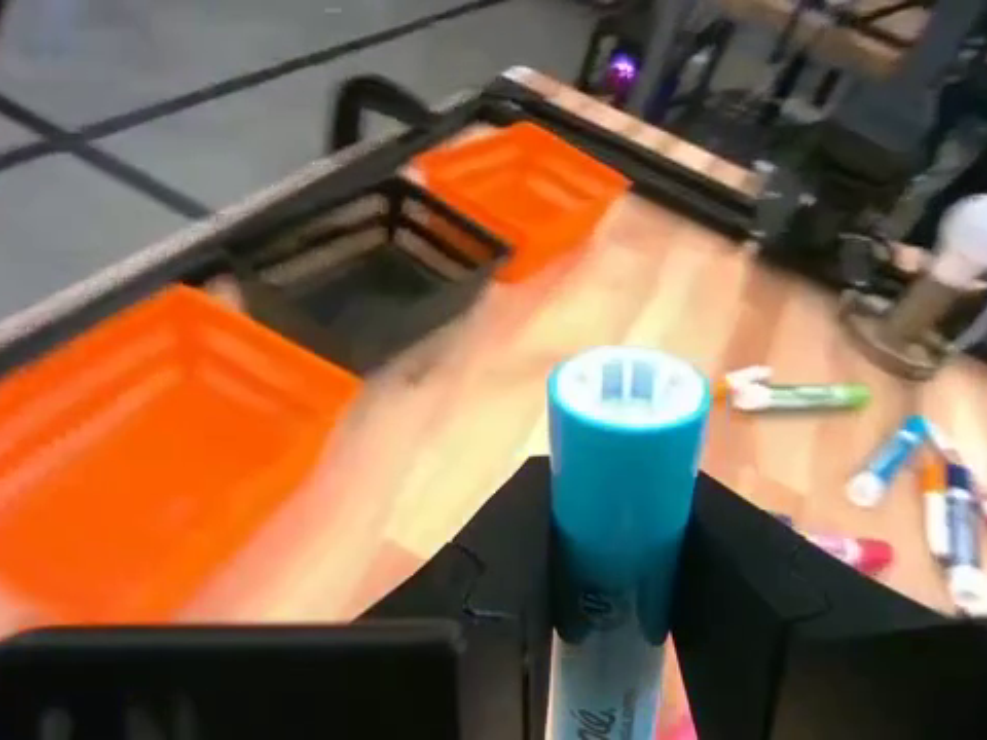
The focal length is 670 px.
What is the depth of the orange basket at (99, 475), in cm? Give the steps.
Actual size ≈ 15.1 cm
Opposite edges: (12, 589), (205, 296)
Apparent size = √((205 − 12)² + (589 − 296)²) = 351 px
Distance from the camera = focal length × actual size / apparent size = 670 × 15.1 / 351 = 28.8 cm
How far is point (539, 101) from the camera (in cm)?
73.4
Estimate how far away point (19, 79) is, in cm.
200.6
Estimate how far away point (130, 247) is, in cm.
163.3
